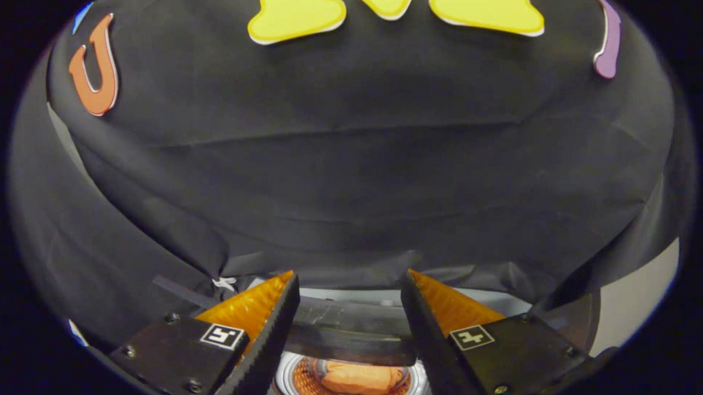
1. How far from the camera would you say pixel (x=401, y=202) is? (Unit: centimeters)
approximately 48.8 cm
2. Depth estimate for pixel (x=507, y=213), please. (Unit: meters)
approximately 0.496 m
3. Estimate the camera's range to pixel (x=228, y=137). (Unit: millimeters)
approximately 367 mm
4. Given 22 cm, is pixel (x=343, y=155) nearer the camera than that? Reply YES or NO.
NO
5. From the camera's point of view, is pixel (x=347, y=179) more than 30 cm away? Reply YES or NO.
YES
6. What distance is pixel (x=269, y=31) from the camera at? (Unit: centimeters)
approximately 20.1 cm
